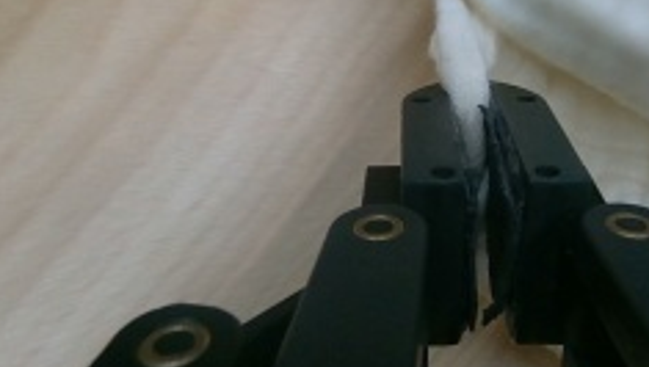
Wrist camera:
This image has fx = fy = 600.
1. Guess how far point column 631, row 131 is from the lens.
11.1 centimetres
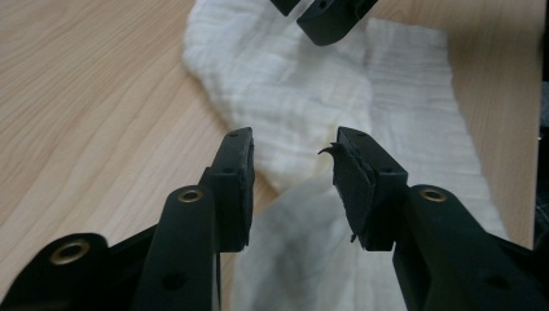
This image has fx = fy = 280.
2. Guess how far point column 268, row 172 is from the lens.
15.5 centimetres
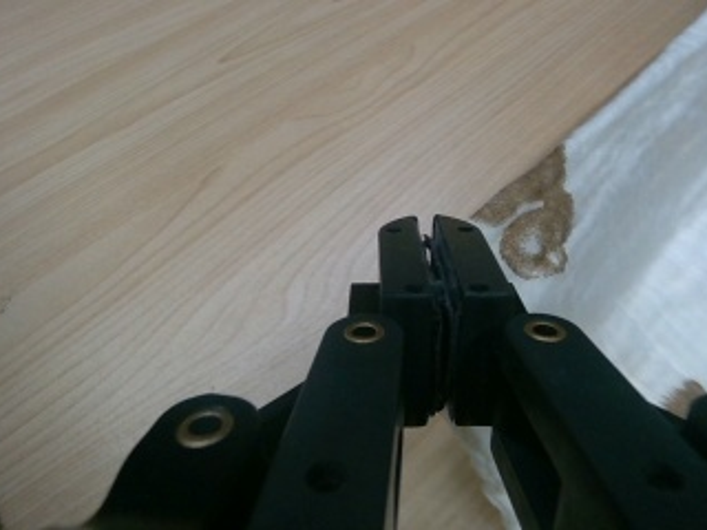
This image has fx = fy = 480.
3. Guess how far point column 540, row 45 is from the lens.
24.6 centimetres
